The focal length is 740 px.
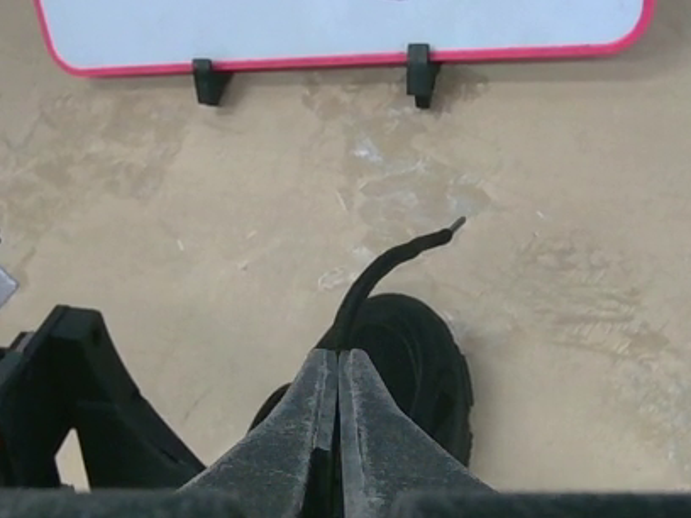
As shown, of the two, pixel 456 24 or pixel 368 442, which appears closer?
pixel 368 442

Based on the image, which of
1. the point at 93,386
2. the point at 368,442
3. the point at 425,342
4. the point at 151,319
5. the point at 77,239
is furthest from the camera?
the point at 77,239

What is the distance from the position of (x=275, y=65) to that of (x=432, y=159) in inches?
4.95

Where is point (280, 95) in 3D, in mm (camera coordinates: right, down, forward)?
(-46, -113, 518)

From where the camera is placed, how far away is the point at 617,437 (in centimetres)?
37.2

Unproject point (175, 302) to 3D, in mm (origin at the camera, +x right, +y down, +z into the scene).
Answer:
(-111, 28, 479)

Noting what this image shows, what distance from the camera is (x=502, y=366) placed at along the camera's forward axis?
403 mm

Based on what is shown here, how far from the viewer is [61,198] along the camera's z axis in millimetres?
541

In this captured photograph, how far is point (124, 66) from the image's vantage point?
53.7 centimetres

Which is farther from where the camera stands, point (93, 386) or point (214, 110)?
point (214, 110)

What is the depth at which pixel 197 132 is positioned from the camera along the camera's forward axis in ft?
1.73

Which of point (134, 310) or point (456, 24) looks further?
point (134, 310)

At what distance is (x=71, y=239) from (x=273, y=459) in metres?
0.47

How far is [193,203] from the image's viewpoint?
504 millimetres

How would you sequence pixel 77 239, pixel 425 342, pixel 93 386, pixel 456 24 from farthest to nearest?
pixel 77 239
pixel 456 24
pixel 425 342
pixel 93 386

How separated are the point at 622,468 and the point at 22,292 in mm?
408

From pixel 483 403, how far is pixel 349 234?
0.13 meters

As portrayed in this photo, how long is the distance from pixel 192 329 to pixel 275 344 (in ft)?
0.20

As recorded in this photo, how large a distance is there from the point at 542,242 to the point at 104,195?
0.31 m

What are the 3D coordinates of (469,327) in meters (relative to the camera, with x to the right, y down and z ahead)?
(0.070, 0.039, 0.417)

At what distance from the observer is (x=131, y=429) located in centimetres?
28.3

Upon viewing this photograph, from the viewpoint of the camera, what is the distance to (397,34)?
0.46 metres

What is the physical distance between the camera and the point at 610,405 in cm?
37.9
